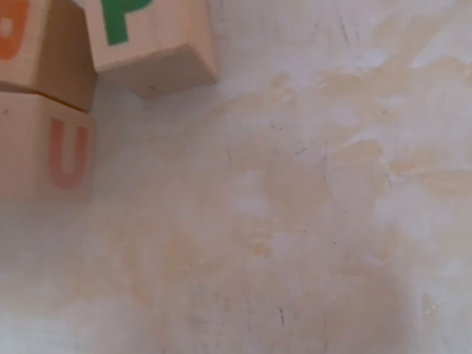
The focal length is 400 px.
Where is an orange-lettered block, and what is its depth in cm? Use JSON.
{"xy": [19, 147], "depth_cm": 11.2}
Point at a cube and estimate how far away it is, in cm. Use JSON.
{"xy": [145, 2], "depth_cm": 10.9}
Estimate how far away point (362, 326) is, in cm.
13.1
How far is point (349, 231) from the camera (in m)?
0.132
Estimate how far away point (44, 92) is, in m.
0.118
